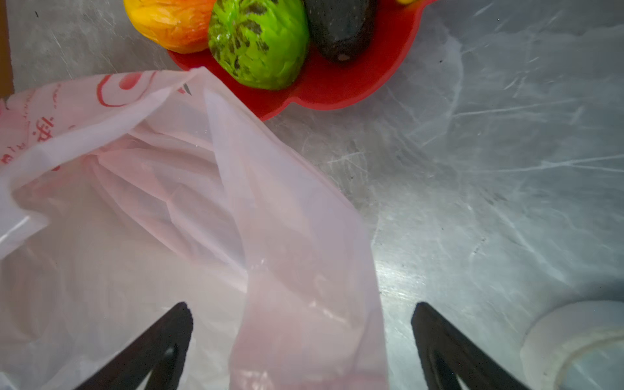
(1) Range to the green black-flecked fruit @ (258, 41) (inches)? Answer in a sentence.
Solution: Relative to the camera, the green black-flecked fruit @ (258, 41) sits at a depth of 5.3 in.
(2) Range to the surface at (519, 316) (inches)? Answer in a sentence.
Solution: Relative to the camera, the surface at (519, 316) sits at a depth of 6.2 in.
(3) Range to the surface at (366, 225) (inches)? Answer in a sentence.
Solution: Relative to the camera, the surface at (366, 225) sits at a depth of 7.5 in.
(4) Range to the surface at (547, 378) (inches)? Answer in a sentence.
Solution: Relative to the camera, the surface at (547, 378) sits at a depth of 5.5 in.
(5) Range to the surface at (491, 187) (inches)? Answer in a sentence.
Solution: Relative to the camera, the surface at (491, 187) sits at a depth of 6.1 in.
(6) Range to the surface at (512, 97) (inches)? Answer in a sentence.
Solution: Relative to the camera, the surface at (512, 97) sits at a depth of 5.7 in.
